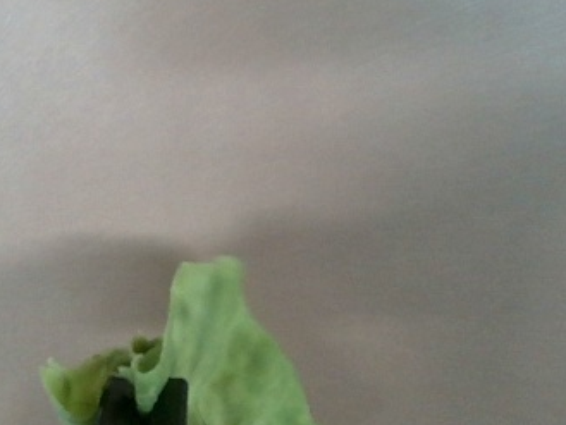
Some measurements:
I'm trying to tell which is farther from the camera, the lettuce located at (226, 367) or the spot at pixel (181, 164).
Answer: spot at pixel (181, 164)
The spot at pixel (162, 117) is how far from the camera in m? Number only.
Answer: 0.214
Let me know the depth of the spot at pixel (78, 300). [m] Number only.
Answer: 0.226
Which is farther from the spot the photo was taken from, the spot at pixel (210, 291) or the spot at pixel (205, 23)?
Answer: spot at pixel (205, 23)
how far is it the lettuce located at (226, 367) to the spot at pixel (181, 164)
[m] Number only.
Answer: 0.082
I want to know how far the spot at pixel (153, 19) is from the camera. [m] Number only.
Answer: 0.206
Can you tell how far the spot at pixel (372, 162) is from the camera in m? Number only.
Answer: 0.230
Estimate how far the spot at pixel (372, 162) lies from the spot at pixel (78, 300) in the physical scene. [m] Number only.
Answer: 0.111
